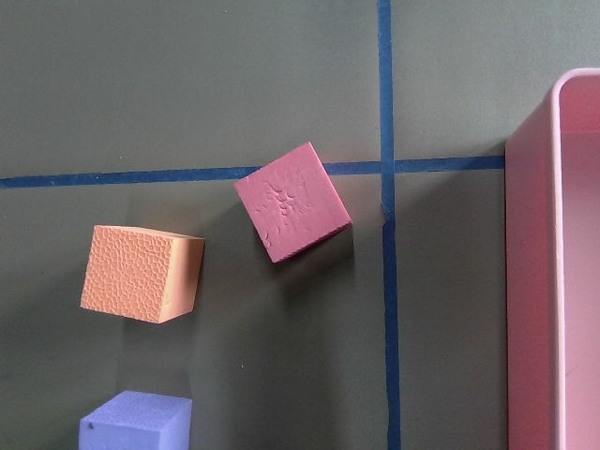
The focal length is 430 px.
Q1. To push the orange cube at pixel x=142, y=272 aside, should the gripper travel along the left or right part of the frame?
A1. left

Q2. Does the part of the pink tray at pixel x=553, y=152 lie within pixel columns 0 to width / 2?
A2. no

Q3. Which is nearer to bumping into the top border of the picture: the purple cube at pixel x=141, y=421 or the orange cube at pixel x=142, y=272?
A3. the orange cube

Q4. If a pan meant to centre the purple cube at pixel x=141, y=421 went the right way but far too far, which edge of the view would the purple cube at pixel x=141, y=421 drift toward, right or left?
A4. right

